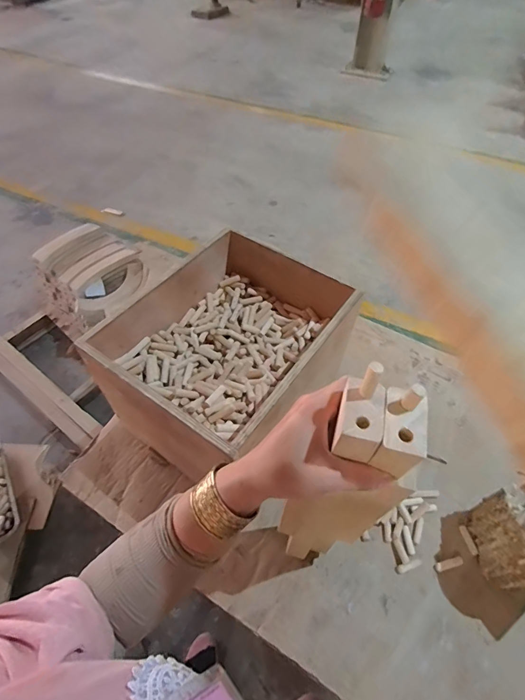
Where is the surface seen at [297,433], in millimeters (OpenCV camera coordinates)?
(27, 64, 290)

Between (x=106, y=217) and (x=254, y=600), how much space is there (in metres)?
2.584

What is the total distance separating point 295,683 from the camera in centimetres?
113.7

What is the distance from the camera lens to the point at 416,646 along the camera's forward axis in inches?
20.02

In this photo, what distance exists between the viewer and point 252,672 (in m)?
1.170

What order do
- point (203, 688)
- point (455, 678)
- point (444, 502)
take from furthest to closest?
point (444, 502) > point (455, 678) > point (203, 688)

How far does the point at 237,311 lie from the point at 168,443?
252 mm

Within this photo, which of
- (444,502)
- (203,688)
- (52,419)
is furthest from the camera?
(52,419)

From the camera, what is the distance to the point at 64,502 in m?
1.350

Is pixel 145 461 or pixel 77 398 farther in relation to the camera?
pixel 77 398

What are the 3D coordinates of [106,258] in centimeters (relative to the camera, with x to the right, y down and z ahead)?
(-67.4, -39.4, 163.6)

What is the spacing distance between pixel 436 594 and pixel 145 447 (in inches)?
19.76

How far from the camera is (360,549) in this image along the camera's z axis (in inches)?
22.63

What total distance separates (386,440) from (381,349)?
0.575m

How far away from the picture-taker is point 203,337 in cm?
65.2

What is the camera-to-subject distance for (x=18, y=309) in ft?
6.936

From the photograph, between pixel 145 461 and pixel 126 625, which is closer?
pixel 126 625

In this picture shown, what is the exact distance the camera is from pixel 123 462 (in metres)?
0.655

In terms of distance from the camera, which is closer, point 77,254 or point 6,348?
point 77,254

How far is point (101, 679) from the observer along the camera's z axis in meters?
0.239

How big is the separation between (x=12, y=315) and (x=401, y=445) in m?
2.373

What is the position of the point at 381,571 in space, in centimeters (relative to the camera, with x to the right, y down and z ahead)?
(17.5, 32.5, 55.8)

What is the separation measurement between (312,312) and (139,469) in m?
0.399
